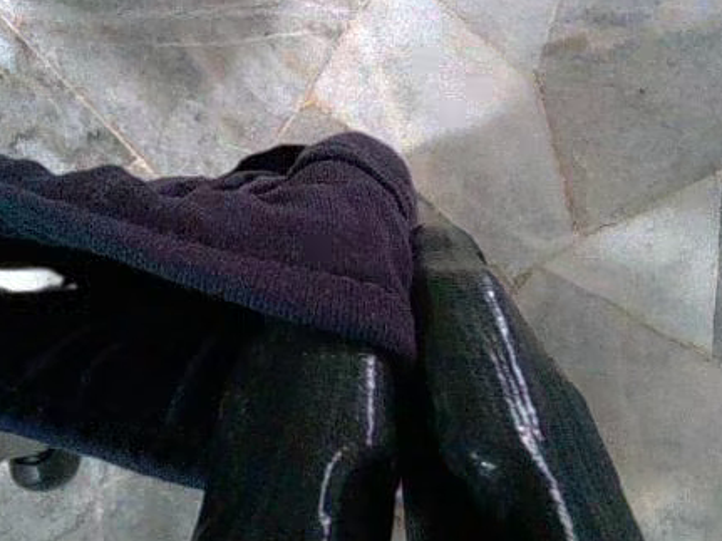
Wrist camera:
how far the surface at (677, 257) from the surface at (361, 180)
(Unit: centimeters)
65.3cm
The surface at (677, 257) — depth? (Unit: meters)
0.678m
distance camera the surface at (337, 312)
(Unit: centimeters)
6.3cm
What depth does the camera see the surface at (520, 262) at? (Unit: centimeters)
66.9cm
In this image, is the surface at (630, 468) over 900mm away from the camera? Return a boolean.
false
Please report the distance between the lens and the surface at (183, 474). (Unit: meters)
0.088m
